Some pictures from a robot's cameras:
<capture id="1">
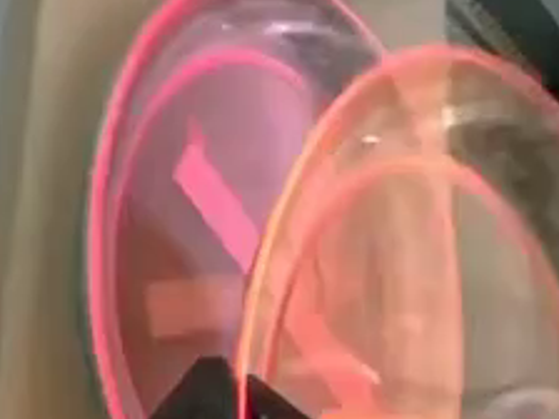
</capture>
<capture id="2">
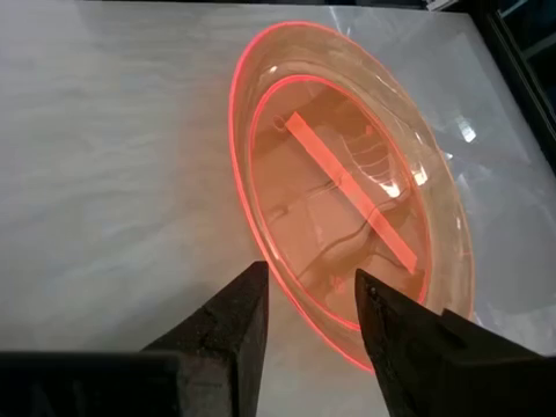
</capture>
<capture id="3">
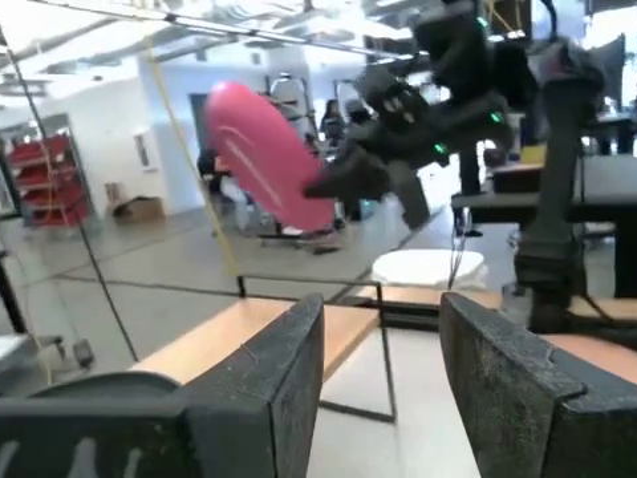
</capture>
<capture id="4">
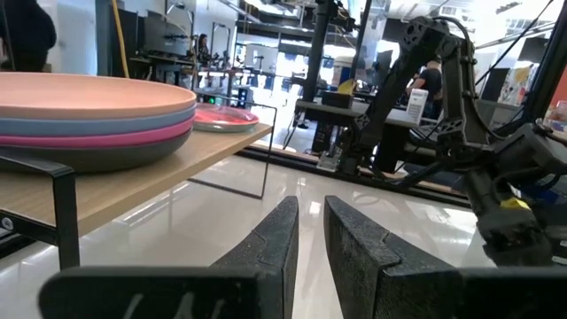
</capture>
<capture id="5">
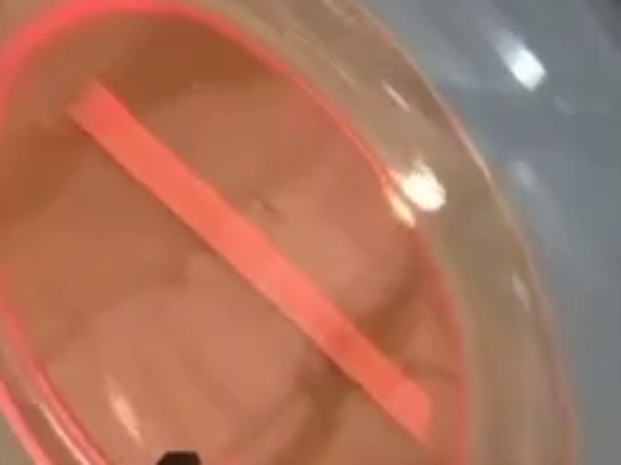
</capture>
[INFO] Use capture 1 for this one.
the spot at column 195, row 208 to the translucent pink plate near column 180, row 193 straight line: 5 mm
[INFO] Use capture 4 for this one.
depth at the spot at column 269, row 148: 775 mm
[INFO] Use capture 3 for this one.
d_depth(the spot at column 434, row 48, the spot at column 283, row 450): 286 mm
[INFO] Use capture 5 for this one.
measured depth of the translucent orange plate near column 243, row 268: 175 mm
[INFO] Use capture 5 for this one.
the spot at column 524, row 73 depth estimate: 337 mm
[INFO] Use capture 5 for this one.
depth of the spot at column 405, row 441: 186 mm
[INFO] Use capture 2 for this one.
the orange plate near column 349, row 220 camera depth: 172 mm
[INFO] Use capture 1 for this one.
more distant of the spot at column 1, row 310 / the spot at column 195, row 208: The spot at column 195, row 208
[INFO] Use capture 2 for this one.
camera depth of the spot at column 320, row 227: 159 mm
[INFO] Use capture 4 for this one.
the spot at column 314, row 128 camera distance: 1212 mm
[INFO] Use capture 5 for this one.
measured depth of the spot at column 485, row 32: 330 mm
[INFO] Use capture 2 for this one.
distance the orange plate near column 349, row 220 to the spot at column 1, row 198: 130 mm
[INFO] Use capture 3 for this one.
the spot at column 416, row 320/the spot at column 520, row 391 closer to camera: The spot at column 520, row 391
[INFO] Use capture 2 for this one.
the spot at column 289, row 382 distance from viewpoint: 122 mm
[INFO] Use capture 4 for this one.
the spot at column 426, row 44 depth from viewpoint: 533 mm
